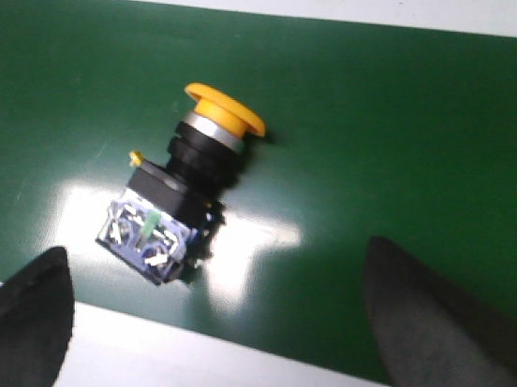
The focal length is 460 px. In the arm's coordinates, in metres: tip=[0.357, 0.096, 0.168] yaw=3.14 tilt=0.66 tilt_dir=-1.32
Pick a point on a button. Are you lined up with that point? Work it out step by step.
Button: pixel (184, 185)
Spot straight below the gripper: (264, 280)
Gap right in the picture ≈ -0.025 m
Gap up in the picture ≈ 0.036 m
Picture right, in the arm's axes = (cos(yaw), sin(yaw)) = (cos(3.14), sin(3.14)) = (-1.000, 0.002)
Picture up, in the arm's axes = (-sin(yaw), cos(yaw)) = (-0.002, -1.000)
Move = gap right * picture right + gap up * picture up = -0.025 * (-1.000, 0.002) + 0.036 * (-0.002, -1.000) = (0.025, -0.036) m
Target = tip + move = (0.357, 0.096) + (0.025, -0.036) = (0.382, 0.060) m
Distance to move = sqrt(0.025^2 + (-0.036)^2) = 0.044 m
Lined up (within 0.02 m)? 0.044 >= 0.02, so no
